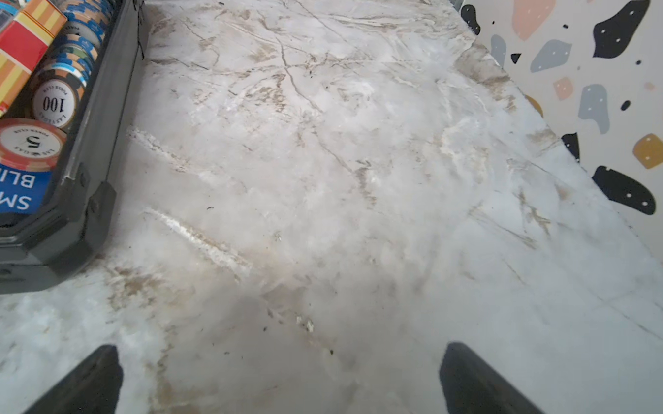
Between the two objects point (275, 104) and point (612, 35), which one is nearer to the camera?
point (275, 104)

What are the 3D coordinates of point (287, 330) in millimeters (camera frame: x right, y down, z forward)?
(-22, 54, 161)

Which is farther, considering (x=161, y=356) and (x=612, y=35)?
(x=612, y=35)

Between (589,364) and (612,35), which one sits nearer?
(589,364)

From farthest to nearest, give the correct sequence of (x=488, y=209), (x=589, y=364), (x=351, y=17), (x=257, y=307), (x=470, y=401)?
(x=351, y=17) → (x=488, y=209) → (x=589, y=364) → (x=257, y=307) → (x=470, y=401)

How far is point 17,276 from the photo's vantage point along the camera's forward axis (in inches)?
4.77

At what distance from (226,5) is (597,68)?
0.329m

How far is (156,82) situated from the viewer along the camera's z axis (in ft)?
0.747

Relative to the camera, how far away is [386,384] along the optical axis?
0.159m

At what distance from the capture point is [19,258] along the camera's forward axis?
11.3 centimetres

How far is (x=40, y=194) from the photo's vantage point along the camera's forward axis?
5.64 inches

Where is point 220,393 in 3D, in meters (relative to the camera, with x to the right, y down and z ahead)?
(-0.048, 0.073, 0.142)

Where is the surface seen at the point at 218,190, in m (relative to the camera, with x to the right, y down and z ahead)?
(-0.069, -0.010, 0.191)

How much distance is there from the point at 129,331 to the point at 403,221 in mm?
155

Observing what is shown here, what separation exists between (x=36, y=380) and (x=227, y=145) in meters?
0.144

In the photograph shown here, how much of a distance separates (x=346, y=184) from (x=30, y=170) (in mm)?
172

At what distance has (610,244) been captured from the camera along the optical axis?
230mm

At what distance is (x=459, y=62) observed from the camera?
1.026 ft

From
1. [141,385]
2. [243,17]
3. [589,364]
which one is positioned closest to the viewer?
[141,385]

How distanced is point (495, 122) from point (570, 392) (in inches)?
6.73

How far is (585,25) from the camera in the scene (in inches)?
11.85

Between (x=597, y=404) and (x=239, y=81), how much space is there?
26.6 centimetres

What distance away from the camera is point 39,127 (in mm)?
158
